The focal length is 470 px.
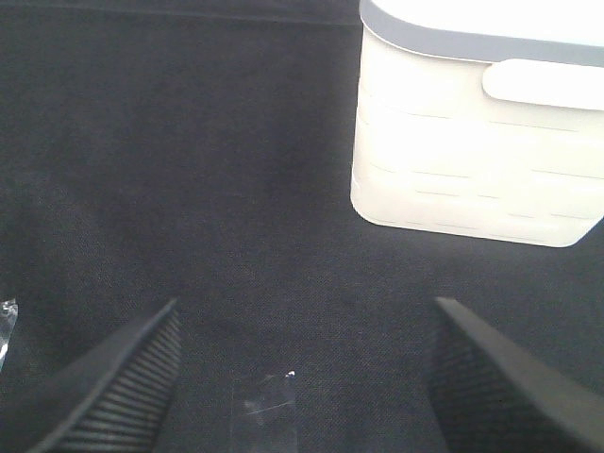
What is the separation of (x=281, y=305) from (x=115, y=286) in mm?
136

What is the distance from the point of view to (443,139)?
334mm

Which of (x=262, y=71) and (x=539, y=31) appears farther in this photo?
(x=262, y=71)

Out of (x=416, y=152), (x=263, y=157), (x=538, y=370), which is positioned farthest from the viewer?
(x=263, y=157)

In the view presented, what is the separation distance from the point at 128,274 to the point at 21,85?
0.972ft

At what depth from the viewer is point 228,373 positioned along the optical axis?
1.139 ft

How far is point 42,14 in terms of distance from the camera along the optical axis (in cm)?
62.9

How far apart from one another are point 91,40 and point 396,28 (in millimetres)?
467

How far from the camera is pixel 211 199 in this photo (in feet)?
1.47

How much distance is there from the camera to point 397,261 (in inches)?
16.35

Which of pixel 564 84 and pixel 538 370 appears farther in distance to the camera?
pixel 564 84

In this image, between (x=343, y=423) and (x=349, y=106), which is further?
(x=349, y=106)

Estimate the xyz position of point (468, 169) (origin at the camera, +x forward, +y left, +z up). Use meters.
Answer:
(0.356, -0.125, 0.031)

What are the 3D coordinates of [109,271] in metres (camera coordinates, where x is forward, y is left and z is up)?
(0.394, 0.160, -0.051)

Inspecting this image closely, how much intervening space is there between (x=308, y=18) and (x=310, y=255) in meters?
0.39

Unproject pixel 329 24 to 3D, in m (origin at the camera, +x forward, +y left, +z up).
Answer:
(0.654, -0.038, 0.257)

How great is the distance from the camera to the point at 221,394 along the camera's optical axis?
1.109ft

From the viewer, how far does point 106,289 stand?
1.260 ft

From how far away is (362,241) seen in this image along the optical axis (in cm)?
42.7

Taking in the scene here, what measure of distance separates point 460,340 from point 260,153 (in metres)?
0.41

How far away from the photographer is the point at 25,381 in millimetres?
335

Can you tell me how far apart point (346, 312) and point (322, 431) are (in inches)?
3.61

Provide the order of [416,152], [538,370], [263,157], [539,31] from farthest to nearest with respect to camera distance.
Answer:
[263,157], [416,152], [539,31], [538,370]
